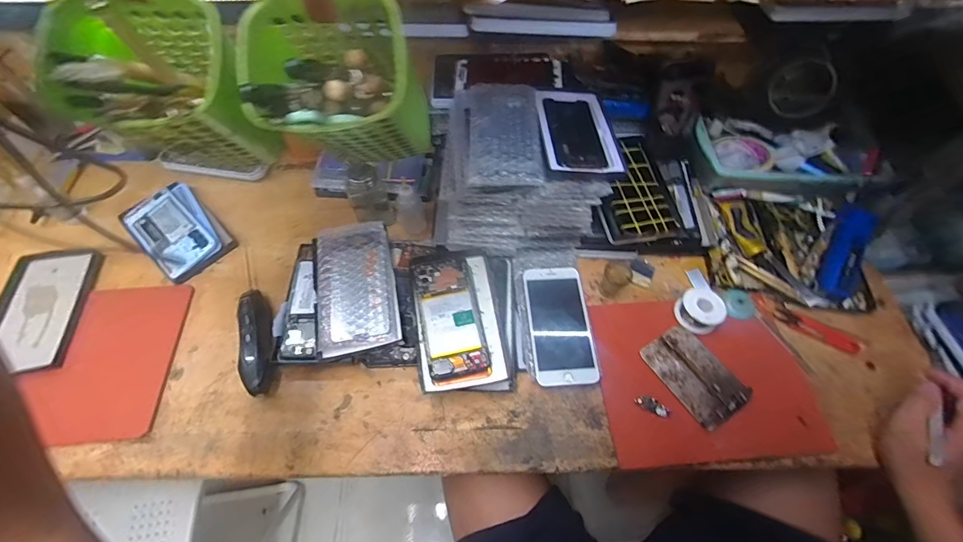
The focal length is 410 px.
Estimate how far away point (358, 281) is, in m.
0.52
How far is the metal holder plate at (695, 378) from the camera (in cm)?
51.0
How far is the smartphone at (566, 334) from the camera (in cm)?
52.8
